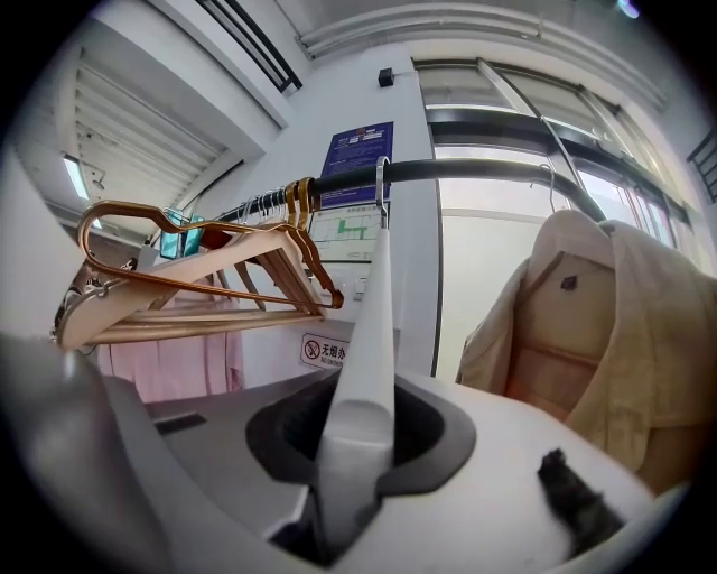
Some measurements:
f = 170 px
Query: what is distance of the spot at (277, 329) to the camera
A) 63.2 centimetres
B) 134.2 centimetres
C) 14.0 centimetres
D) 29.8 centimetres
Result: A
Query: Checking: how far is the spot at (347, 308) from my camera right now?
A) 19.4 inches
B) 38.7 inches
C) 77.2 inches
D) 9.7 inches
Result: A
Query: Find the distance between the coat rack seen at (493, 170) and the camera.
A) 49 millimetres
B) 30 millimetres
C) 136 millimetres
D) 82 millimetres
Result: C
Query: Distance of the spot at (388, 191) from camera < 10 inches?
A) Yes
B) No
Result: B
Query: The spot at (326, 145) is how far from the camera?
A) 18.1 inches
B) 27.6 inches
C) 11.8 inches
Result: B
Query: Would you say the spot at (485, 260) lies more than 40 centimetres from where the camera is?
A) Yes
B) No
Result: A
